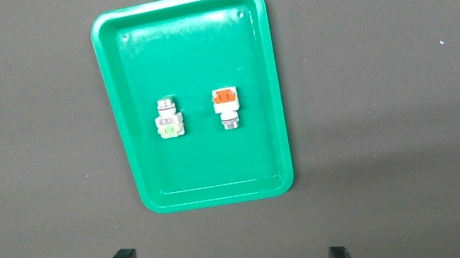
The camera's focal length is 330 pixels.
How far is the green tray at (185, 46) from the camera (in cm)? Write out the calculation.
Physical size ≈ 26.4 cm
Opposite edges: (115, 118), (279, 85)
Apparent size = √((279 − 115)² + (118 − 85)²) = 167 px
Depth = focal length × physical size / apparent size = 330 × 26.4 / 167 = 52.2 cm
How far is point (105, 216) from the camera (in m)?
0.605
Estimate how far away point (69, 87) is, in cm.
53.8
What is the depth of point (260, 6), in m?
0.466
